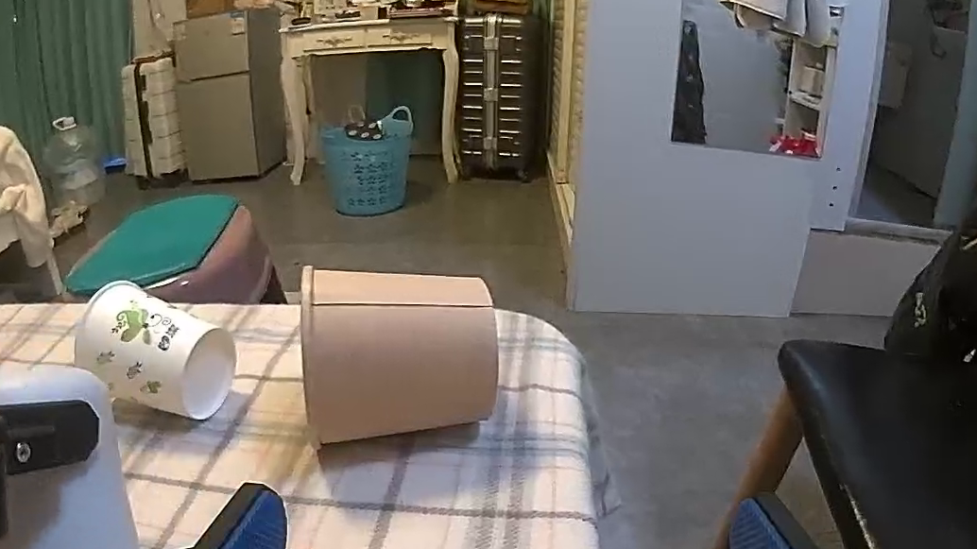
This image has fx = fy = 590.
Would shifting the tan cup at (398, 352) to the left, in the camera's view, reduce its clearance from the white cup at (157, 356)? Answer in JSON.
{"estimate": "yes"}

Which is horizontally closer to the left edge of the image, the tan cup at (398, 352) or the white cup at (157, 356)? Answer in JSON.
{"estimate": "the white cup"}

